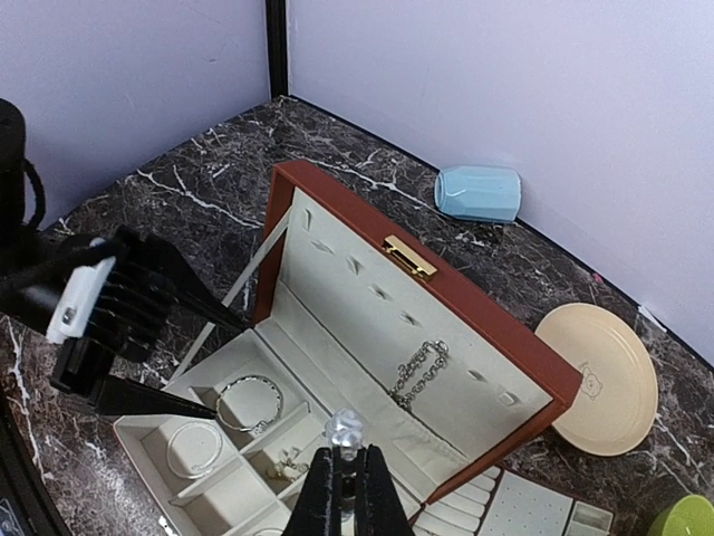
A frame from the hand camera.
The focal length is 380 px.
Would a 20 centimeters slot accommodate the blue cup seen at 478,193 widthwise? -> yes
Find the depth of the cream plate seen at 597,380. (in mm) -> 389 millimeters
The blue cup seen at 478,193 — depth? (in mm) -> 491 millimeters
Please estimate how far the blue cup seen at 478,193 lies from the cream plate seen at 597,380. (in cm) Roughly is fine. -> 29 centimeters
